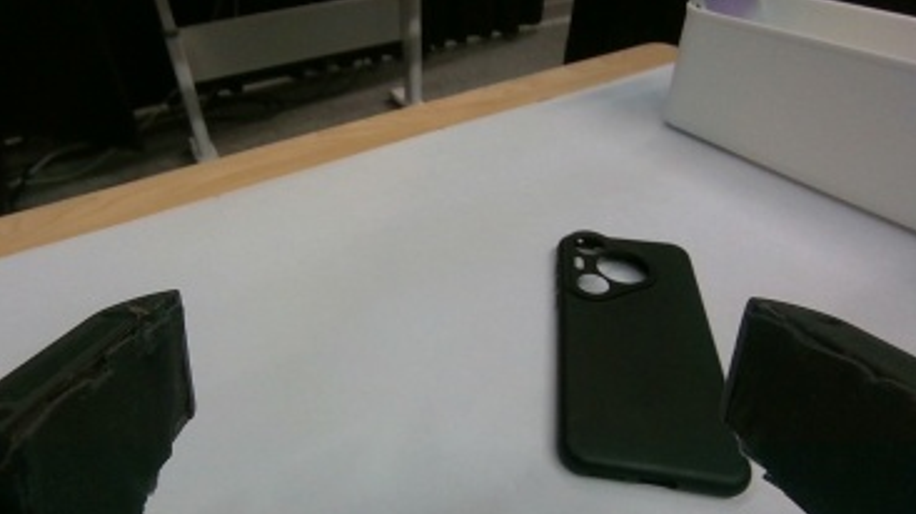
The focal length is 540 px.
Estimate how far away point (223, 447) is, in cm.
24.4
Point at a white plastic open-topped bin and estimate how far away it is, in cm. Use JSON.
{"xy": [804, 81], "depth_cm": 36.1}
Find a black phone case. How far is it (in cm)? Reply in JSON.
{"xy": [642, 432], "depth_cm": 23.4}
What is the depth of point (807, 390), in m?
0.075
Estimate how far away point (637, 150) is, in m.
0.438
